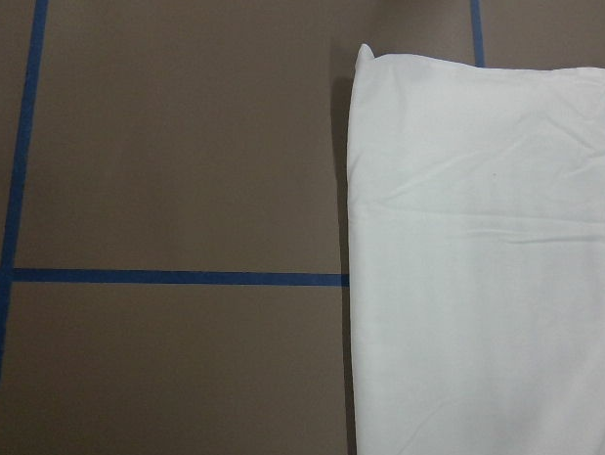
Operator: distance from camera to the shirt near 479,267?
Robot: 39.4 cm
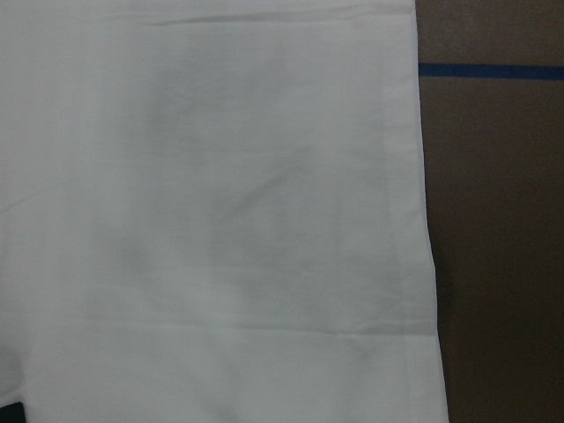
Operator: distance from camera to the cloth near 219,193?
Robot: 29.6 cm
